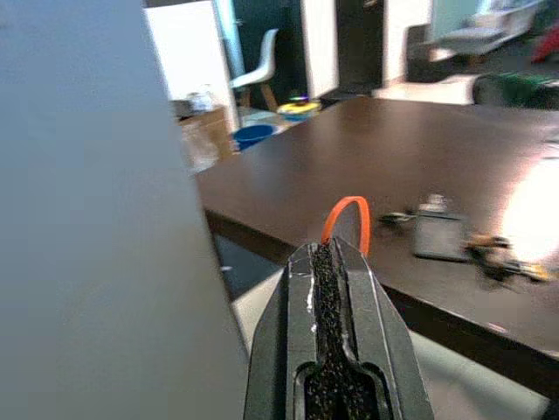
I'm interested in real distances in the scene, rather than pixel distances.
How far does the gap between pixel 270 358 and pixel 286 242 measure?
0.435 metres

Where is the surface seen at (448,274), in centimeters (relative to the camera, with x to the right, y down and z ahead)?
(19.2, 7.5, 41.7)

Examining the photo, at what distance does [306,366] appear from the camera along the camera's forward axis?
0.067 meters

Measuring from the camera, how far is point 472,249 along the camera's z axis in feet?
1.455

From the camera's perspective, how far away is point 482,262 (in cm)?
42.3

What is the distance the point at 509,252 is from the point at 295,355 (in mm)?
455

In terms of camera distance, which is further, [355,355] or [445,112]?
[445,112]

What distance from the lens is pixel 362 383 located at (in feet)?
0.206

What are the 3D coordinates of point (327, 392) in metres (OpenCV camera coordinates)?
(0.008, 0.032, 0.064)

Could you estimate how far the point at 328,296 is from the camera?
8.1cm

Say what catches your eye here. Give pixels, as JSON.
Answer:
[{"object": "orange ring", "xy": [347, 222]}]

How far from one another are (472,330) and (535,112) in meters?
0.750

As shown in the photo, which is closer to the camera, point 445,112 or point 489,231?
point 489,231

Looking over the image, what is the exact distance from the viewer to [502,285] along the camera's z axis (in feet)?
1.284

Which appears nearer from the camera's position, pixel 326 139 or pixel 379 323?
pixel 379 323

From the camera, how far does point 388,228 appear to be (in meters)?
0.509

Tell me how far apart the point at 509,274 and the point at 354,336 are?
41.1 centimetres

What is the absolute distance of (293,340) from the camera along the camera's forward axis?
7.0cm
